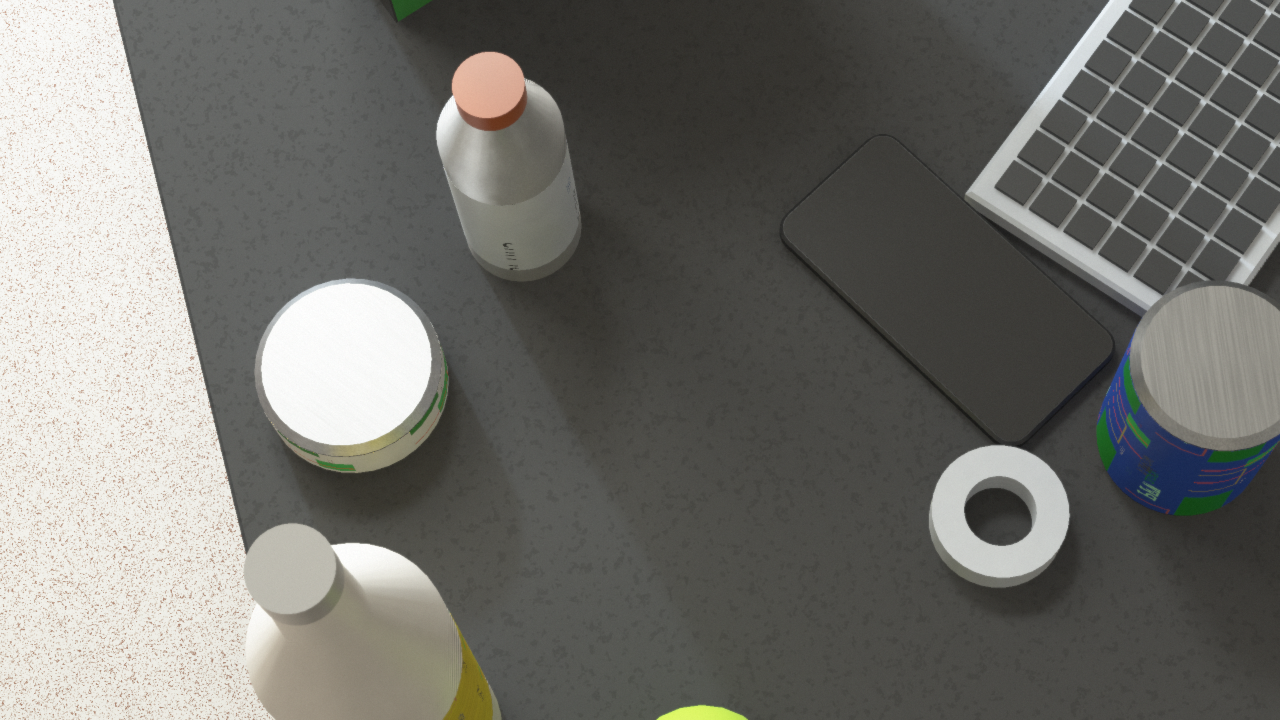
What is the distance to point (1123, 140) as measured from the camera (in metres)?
1.109

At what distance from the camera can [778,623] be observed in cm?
105.7

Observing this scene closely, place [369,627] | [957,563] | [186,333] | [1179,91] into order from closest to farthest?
[369,627] < [957,563] < [1179,91] < [186,333]

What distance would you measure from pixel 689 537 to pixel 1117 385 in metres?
0.203

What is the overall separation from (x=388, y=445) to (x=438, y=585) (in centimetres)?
6.8

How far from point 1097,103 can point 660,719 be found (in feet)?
1.178

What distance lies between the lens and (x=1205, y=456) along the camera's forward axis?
3.195ft

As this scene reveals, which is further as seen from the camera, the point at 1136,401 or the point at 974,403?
the point at 974,403

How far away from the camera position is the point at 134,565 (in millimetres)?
1812

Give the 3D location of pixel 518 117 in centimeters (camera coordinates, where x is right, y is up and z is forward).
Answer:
(-5.0, 10.1, 98.4)

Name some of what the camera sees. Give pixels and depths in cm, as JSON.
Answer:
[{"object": "bottle", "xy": [509, 169], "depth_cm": 100.4}, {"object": "can", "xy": [352, 375], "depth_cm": 106.7}]

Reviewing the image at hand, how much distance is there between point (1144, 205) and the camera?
43.10 inches

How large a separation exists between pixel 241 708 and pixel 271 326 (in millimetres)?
758

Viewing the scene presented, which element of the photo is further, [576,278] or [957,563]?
[576,278]

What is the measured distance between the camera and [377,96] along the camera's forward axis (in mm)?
1150

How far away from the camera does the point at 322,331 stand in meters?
1.074

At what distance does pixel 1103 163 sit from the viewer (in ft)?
3.617

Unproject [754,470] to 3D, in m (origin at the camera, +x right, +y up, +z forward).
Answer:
(0.052, -0.050, 1.080)
